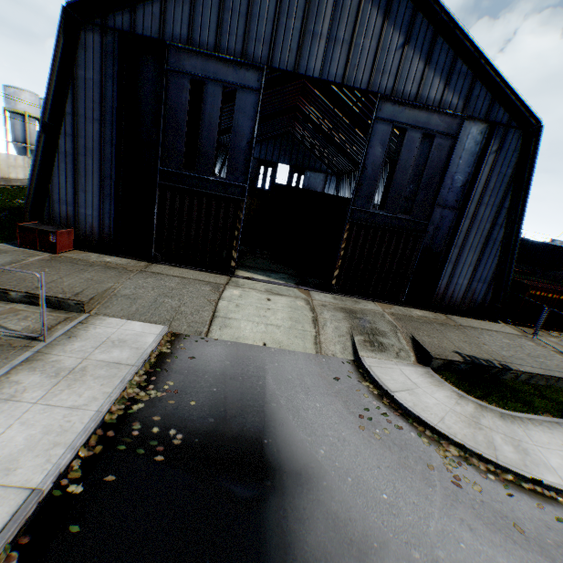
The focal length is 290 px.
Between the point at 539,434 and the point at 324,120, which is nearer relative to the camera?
the point at 539,434

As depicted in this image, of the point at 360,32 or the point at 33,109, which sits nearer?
the point at 360,32

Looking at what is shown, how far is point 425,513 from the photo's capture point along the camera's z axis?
6.12m

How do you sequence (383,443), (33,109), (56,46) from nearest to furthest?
1. (383,443)
2. (56,46)
3. (33,109)

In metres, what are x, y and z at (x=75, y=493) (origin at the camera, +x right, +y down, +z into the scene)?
(-3.70, 3.81, 5.25)

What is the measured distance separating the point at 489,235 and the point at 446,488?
49.0ft

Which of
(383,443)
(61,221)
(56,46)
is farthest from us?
(61,221)

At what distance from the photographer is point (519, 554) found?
5673 millimetres

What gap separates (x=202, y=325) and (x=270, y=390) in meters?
4.25

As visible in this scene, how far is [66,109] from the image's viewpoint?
47.1 ft

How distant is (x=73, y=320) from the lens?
10.2 meters

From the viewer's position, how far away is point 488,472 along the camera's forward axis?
7.51 metres

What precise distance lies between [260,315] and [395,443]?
7044 mm

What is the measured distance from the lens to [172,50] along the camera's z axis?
44.8 feet

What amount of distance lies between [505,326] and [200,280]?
1840 cm

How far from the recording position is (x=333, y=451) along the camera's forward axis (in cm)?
722

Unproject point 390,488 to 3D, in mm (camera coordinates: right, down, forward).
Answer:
(2465, 4678, 6523)

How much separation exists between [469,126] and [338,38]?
7941 millimetres

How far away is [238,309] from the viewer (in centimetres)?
1287

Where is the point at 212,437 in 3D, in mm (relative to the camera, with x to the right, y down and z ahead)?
(-1648, 3724, 6929)

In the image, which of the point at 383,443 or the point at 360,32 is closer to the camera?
the point at 383,443

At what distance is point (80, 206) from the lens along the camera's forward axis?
15690 millimetres

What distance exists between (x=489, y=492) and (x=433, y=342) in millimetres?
6979
